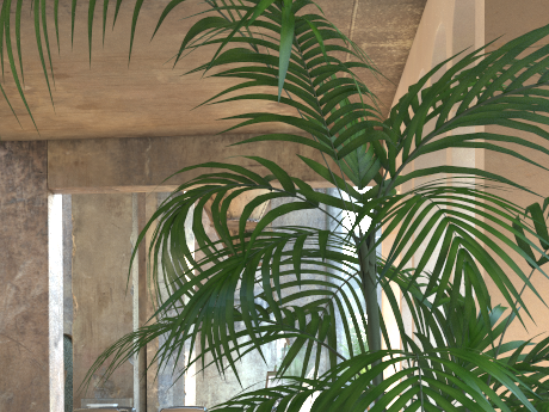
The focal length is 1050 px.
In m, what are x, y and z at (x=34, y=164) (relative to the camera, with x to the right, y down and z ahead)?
(-2.65, -0.46, 11.75)

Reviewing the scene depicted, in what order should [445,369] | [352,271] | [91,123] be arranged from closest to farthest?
[445,369], [91,123], [352,271]

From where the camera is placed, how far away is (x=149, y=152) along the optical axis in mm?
11743

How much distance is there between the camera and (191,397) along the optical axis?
72.1ft

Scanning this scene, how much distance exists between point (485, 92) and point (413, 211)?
31 cm

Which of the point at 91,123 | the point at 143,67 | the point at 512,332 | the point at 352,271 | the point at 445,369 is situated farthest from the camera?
the point at 352,271

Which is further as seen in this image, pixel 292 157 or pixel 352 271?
pixel 352 271

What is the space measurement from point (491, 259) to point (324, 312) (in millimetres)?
909

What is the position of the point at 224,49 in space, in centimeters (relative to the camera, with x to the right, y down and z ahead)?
(-42, -125, 904)

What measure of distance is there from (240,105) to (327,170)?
28.9ft

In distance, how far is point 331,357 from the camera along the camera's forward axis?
2.50 m

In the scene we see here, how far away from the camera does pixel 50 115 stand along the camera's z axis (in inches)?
426

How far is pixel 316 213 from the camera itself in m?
18.1

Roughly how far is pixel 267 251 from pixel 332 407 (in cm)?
42

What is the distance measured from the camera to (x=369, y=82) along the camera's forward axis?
10.1 meters

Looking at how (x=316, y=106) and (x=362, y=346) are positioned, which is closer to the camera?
(x=316, y=106)

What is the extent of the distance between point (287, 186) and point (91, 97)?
8443mm

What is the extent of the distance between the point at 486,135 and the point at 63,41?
7.18m

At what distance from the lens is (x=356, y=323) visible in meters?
2.41

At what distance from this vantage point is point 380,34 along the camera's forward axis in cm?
879

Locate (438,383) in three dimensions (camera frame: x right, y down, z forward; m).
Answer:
(0.23, 0.25, 1.48)

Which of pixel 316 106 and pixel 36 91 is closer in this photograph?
pixel 316 106

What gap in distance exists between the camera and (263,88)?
33.3ft
